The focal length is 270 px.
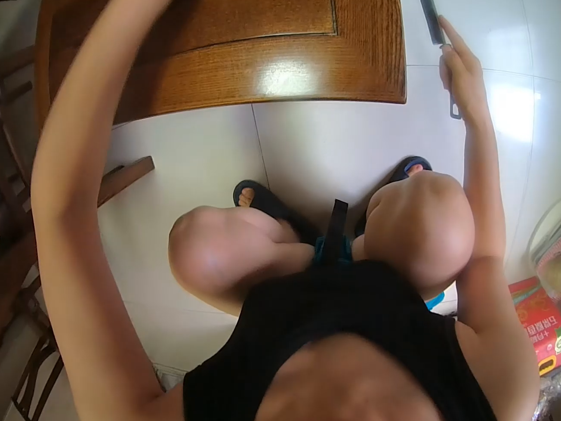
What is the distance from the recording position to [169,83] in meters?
0.200

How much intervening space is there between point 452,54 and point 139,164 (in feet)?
2.662

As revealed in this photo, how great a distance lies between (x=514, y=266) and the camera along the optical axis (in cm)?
69.5

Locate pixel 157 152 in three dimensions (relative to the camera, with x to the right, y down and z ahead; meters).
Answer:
(-0.390, -0.181, 0.752)

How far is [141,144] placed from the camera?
0.759 meters

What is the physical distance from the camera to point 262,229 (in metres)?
0.414

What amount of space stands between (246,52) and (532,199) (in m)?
0.968

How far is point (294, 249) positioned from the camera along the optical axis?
46.2cm

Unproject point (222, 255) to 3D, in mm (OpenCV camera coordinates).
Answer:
(-74, 56, 326)

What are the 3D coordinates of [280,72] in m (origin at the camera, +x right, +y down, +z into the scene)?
(-0.002, -0.104, 0.182)

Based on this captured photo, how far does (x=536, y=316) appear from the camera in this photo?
577 mm

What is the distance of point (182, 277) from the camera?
1.030ft

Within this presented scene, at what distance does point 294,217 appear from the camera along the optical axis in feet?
2.365

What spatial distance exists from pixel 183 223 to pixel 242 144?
1.272 feet

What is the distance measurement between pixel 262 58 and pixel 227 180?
21.98 inches

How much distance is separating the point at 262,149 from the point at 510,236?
877mm

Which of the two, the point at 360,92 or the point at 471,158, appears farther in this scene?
the point at 471,158

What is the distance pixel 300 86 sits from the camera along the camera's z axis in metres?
0.185

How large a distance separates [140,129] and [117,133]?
0.387 feet
